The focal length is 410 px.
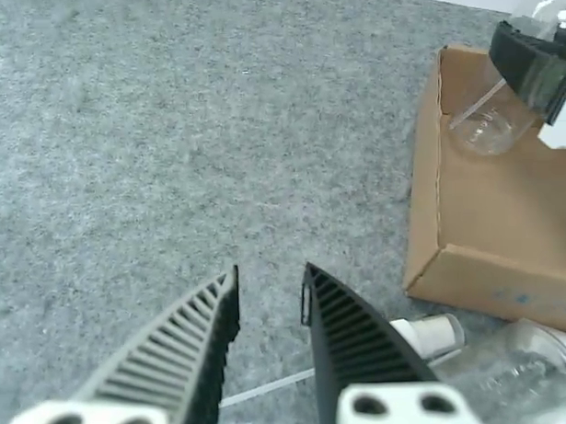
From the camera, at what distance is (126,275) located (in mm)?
261

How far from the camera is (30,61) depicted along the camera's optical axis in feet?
1.19

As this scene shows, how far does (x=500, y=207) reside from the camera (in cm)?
29.9

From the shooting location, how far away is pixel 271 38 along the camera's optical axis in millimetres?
391

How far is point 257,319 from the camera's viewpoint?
0.818 feet

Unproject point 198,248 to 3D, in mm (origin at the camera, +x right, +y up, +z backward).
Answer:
(-55, -24, -272)

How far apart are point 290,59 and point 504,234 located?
23.1 cm

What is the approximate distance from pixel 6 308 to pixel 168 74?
0.708 feet

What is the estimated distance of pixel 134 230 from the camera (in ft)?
0.91

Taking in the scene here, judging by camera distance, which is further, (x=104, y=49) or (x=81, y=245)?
(x=104, y=49)

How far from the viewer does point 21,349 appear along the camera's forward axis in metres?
0.24

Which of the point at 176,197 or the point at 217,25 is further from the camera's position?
the point at 217,25

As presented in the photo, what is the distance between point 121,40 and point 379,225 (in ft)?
0.93

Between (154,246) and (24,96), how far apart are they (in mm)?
186

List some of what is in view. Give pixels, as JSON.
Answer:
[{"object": "box", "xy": [479, 282]}]

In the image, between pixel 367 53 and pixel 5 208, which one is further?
pixel 367 53

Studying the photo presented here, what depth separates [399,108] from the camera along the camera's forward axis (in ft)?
1.14

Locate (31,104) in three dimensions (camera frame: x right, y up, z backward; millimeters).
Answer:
(-202, 87, -337)
